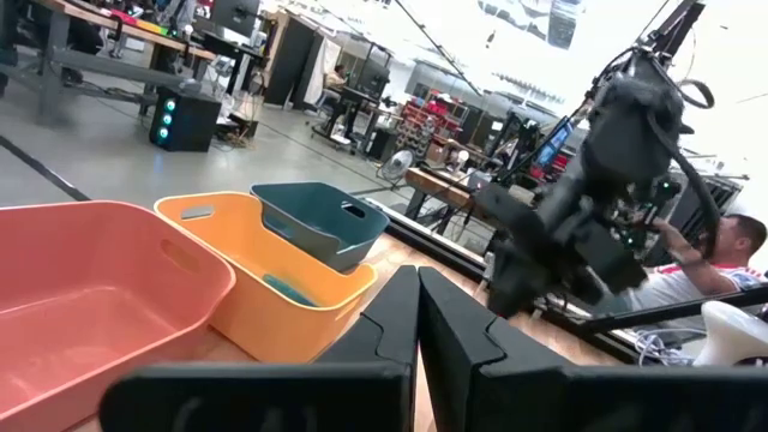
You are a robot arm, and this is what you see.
L/R offset to the orange bin @ 281,329 from the tips? A rough figure will do. Tell me briefly. Roughly 4 in to the left.
Report the depth value at the orange bin @ 281,329. A rough figure will do. Tell me briefly. It's about 12 in away.
how much up/down does the arm need to go, in the gripper's own frame, to face the orange bin @ 281,329 straight on
A rough figure will do. Tell me briefly. About 5 in down.
